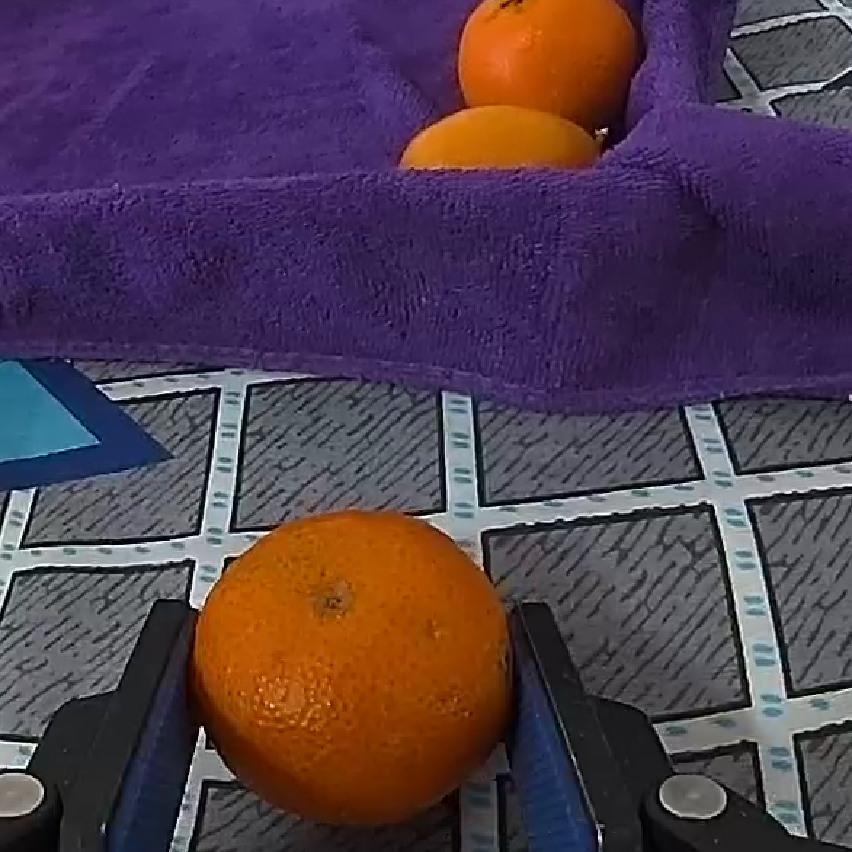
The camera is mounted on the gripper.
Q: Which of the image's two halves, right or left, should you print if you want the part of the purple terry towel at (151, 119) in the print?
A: Left
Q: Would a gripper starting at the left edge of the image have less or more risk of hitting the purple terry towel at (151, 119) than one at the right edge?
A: More
